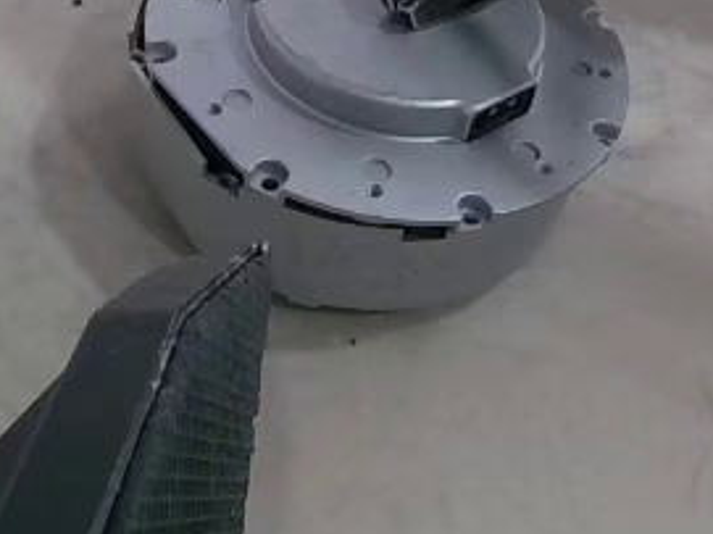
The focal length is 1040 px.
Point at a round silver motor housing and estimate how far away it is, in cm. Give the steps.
Pixel: (401, 161)
Edge pixels: (135, 33), (571, 187)
Size in the image = √((571 − 135)² + (187 − 33)²) = 462 px
Actual size ≈ 8.0 cm
Distance from the camera = focal length × actual size ÷ size in the image = 1040 × 8.0 ÷ 462 = 18.0 cm
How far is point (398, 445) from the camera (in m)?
0.166
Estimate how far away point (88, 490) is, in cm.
6.3
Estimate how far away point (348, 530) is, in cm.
15.5
